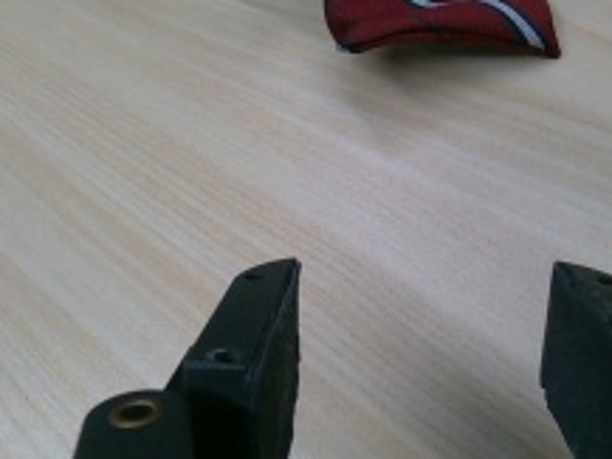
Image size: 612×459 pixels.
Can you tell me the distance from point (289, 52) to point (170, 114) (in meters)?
0.041

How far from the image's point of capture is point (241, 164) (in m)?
0.179

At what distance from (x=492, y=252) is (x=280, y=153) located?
6.7 cm

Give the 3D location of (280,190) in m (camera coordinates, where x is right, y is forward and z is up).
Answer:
(-0.007, 0.171, 0.011)

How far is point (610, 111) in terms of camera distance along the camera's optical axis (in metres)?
0.150

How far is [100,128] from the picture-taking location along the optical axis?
0.204 meters

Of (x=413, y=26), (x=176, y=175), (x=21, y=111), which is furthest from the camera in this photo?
(x=21, y=111)

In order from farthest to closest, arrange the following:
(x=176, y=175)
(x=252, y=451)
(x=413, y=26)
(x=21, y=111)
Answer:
(x=21, y=111), (x=176, y=175), (x=413, y=26), (x=252, y=451)

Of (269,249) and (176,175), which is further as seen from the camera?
(176,175)

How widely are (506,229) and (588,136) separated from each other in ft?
0.107

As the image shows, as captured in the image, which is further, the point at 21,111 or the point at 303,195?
the point at 21,111

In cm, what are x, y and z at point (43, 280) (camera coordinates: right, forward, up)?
(-7.4, 18.2, -1.5)

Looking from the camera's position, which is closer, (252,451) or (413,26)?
(252,451)

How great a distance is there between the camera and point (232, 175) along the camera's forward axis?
0.178m

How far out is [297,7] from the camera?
0.202m

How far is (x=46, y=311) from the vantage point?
0.176 meters

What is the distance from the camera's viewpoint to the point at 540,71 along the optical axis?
162 mm

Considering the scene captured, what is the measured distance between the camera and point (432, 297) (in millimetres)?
143

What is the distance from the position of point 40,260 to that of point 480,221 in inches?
4.96

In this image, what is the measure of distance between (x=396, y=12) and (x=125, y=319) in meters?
0.108

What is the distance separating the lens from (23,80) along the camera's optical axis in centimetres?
22.7

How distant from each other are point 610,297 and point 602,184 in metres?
0.072

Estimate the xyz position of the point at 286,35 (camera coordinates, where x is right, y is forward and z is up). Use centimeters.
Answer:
(-0.6, 19.8, 6.1)
